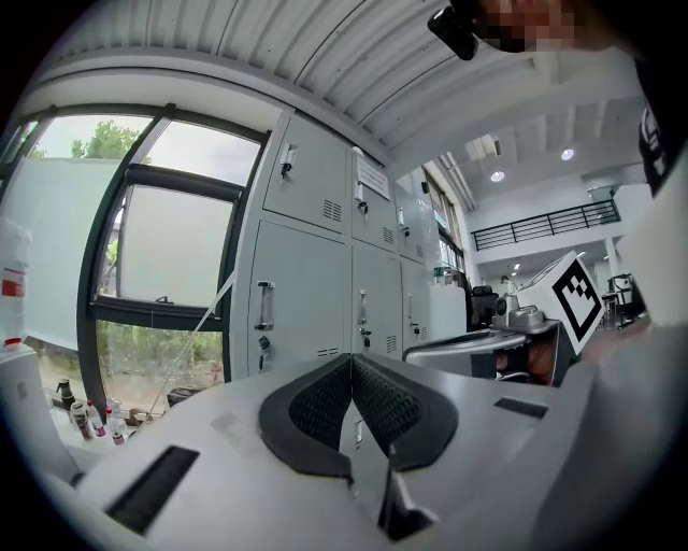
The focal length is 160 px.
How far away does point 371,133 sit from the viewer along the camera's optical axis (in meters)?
1.41

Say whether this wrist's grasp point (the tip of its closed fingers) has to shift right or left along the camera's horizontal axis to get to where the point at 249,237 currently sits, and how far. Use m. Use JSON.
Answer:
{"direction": "left", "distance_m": 0.228}

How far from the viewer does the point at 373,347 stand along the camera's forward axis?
1.731 feet

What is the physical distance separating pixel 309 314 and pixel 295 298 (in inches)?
2.20

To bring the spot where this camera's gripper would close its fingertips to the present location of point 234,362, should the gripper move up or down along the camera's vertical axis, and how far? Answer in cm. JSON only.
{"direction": "down", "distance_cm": 12.8}

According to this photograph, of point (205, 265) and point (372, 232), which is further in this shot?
point (205, 265)

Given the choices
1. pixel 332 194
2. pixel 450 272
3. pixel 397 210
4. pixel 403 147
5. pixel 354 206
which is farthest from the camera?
pixel 450 272

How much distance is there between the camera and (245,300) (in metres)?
0.31

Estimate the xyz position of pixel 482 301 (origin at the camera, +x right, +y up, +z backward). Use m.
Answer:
(2.240, -0.454, -2.225)

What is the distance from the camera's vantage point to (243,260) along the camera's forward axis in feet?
1.05

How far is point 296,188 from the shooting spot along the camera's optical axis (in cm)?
42.4

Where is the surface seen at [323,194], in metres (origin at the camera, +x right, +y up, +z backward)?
(-0.076, 0.257, -0.485)

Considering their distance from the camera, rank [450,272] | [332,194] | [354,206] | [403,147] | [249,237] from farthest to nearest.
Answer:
[450,272] > [403,147] > [354,206] > [332,194] > [249,237]

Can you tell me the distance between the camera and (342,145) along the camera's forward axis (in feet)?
1.91

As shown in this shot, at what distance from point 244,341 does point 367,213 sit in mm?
574

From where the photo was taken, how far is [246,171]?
98.5 cm

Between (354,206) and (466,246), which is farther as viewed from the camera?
(466,246)

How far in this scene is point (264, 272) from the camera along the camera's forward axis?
1.137 ft

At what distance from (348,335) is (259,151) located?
148.9 cm

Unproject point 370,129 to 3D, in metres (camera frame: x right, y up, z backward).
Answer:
(0.245, 1.524, -1.366)

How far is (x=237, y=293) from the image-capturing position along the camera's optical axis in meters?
0.30

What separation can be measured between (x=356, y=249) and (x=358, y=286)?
0.13 metres

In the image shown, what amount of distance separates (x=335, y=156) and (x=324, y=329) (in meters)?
0.62

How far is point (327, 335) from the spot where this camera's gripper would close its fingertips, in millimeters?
342

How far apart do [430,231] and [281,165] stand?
1005 mm

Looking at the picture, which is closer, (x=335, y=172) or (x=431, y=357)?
(x=431, y=357)

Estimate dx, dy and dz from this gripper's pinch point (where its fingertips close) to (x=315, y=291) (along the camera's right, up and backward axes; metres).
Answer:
(-0.091, 0.010, -0.314)
